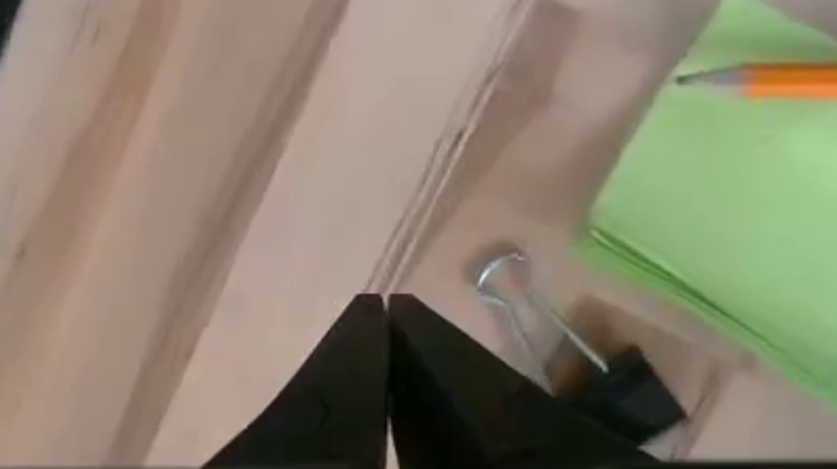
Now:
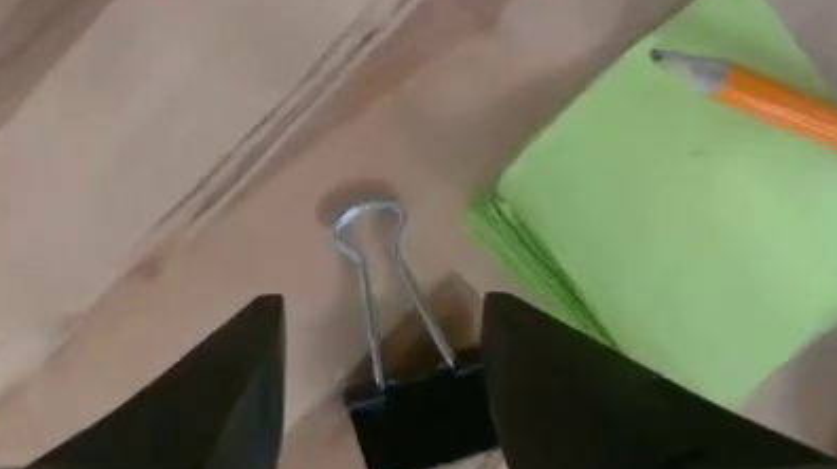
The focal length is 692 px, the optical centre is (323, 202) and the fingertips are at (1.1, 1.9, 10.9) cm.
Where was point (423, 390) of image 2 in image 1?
[592, 397]
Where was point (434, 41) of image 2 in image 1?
[508, 125]
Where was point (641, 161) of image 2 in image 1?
[711, 164]
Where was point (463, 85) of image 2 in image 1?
[543, 149]
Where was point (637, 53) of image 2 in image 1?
[670, 82]
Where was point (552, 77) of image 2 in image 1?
[612, 120]
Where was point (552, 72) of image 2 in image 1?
[610, 117]
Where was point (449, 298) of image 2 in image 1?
[589, 317]
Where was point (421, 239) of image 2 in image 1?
[550, 276]
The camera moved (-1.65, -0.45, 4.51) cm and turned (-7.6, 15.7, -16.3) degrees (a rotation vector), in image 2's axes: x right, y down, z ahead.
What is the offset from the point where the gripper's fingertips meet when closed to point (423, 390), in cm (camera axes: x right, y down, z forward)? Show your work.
Match in image 1: (592, 397)
Lens distortion: small
With the camera's turn undone = (592, 397) rotated by (7.6, -15.7, 16.3) degrees = (341, 330)
Shift in x = 341 − 423 = -82 px
Pixels from centre = 341 − 323 = 18 px
Depth = (focal length × move right − pixels from centre × move ahead) ÷ shift = (692 × (-1.65) − 18 × 4.51) ÷ (-82) = (-1141.8 − 81.18) ÷ (-82) = -1222.98 ÷ (-82) = 14.9 cm
Right of the camera = (x − centre x) × depth ÷ focal length = (423 − 323) × 14.9 ÷ 692 = 2.2 cm
Down from the camera = (y − centre y) × depth ÷ focal length = (390 − 202) × 14.9 ÷ 692 = 4.0 cm
From the fingertips = (right, down, depth) − fingertips = (2.2, 4.0, 14.9) − (1.1, 1.9, 10.9) = (1.1, 2.1, 4.0) cm
Is that point where the fingertips would close? no
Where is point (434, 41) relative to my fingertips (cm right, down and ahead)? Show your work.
Match in image 1: (508, 125)
Lens distortion: small
With the camera's turn undone = (508, 125) rotated by (7.6, -15.7, 16.3) degrees = (345, 64)
Shift in x = 345 − 434 = -89 px
Pixels from centre = 345 − 323 = 22 px
Depth = (focal length × move right − pixels from centre × move ahead) ÷ shift = (692 × (-1.65) − 22 × 4.51) ÷ (-89) = (-1141.8 − 99.22) ÷ (-89) = -1241.02 ÷ (-89) = 13.9 cm
Right of the camera = (x − centre x) × depth ÷ focal length = (434 − 323) × 13.9 ÷ 692 = 2.2 cm
Down from the camera = (y − centre y) × depth ÷ focal length = (41 − 202) × 13.9 ÷ 692 = -3.2 cm
From the fingertips = (right, down, depth) − fingertips = (2.2, -3.2, 13.9) − (1.1, 1.9, 10.9) = (1.1, -5.1, 3.0) cm
Is that point where the fingertips would close? no
